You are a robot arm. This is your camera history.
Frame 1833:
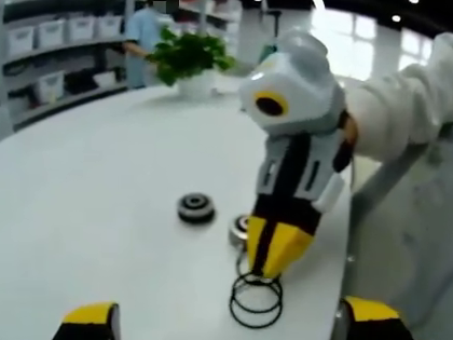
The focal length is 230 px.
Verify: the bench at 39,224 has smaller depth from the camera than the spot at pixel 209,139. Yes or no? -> yes
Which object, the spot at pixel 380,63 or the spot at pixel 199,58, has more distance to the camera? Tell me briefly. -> I'd go with the spot at pixel 380,63.
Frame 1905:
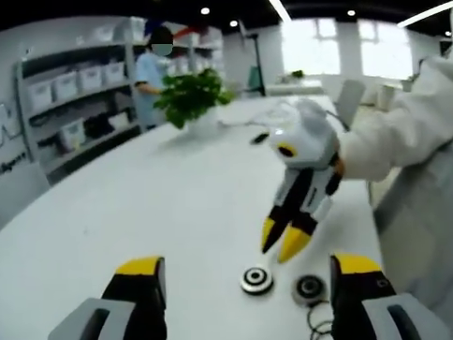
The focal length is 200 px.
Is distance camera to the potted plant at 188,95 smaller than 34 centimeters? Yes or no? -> no
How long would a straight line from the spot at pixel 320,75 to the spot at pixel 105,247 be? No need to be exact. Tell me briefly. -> approx 526 centimeters
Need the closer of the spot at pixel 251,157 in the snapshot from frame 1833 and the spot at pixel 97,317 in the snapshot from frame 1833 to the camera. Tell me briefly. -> The spot at pixel 97,317 in the snapshot from frame 1833, it seems.
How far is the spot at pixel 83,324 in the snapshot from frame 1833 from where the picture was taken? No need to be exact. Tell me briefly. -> The spot at pixel 83,324 in the snapshot from frame 1833 sits about 6 centimeters away.
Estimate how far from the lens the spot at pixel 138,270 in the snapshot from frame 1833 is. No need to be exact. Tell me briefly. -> Roughly 19 centimeters.
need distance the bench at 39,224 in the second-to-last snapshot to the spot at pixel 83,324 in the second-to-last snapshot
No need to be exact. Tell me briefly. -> Close to 25 centimeters.
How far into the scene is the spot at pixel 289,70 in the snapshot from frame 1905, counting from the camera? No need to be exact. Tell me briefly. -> Maybe 441 centimeters.
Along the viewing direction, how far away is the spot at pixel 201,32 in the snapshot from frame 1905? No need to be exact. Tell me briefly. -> Approximately 353 centimeters.
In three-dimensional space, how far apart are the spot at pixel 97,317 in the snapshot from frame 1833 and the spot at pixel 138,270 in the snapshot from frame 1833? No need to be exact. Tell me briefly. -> Somewhere around 12 centimeters.
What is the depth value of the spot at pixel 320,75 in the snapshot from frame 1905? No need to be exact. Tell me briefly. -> Estimated at 417 centimeters.
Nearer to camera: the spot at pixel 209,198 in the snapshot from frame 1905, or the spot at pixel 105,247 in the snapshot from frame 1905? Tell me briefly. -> The spot at pixel 105,247 in the snapshot from frame 1905 is closer.
